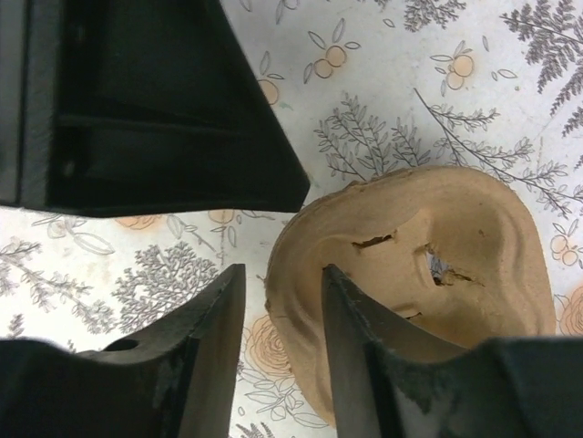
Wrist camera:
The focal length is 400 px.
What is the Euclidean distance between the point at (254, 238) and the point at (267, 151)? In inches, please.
3.4 inches.

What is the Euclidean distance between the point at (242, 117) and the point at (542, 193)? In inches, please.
6.7 inches.

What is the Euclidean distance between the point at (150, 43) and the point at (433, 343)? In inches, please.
3.5 inches.

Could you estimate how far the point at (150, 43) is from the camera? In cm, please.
8.8 centimeters.

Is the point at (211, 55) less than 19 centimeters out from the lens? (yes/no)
Yes.

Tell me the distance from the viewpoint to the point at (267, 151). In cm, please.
11.8 centimeters.

